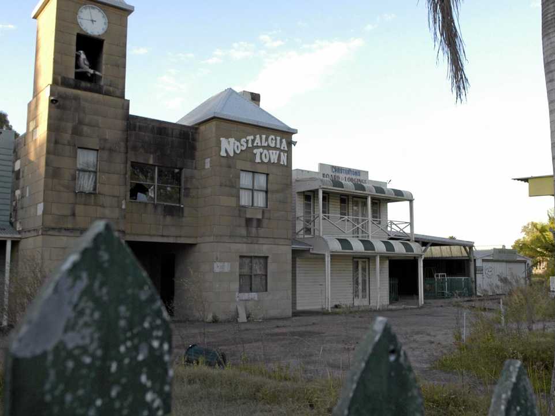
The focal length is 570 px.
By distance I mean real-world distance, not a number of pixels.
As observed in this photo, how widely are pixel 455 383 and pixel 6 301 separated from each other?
790 centimetres

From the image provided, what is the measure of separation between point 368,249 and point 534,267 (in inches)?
794

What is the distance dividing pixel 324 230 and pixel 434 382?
1820 cm

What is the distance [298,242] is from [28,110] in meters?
11.7

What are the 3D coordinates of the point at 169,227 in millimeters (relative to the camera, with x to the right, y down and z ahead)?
(-3628, 668, 19214)

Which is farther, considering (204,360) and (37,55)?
(37,55)

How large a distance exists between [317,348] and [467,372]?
415 centimetres

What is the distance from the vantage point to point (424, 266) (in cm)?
3733

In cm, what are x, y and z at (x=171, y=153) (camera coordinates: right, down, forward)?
(-360, -185, 1948)

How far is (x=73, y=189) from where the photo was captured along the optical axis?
1672cm

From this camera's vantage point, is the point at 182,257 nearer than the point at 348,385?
No

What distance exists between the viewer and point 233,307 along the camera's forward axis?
765 inches

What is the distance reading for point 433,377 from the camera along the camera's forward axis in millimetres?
8995

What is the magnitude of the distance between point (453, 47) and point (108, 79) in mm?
12548

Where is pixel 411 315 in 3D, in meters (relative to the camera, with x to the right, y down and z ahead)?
(5.17, 4.16, 22.02)

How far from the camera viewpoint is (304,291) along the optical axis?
83.0 ft

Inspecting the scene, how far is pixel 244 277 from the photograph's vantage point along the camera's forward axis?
20.2 metres

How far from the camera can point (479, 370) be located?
878 centimetres

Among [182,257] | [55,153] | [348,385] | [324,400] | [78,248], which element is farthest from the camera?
[182,257]

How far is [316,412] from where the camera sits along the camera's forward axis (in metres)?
6.13

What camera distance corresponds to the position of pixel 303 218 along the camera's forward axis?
1005 inches

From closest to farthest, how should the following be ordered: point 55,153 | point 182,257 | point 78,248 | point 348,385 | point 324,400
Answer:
point 78,248
point 348,385
point 324,400
point 55,153
point 182,257

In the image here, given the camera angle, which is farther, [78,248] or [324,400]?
[324,400]
